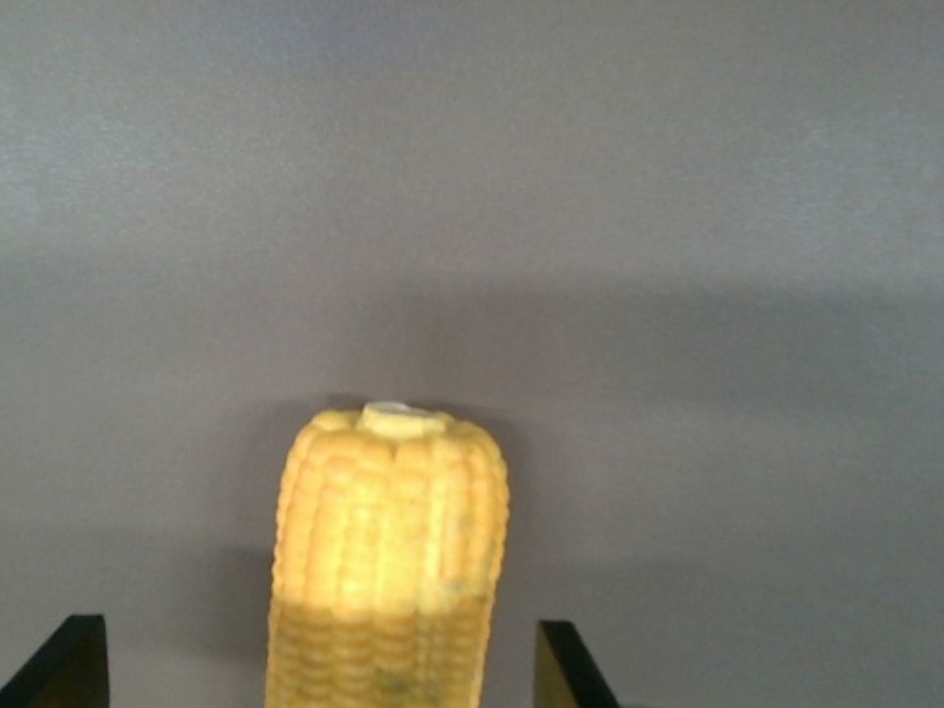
How much up or down, in tool terms, separates the jaws' aim from the corn at column 381, row 577, in centimetres? Roughly is fine.
Up by 2 centimeters
The corn at column 381, row 577, left of the hand or right of it?
Right
What's the z-distance of the corn at column 381, row 577 from the camera, in centimetres? Roughly is fine.
15 centimeters
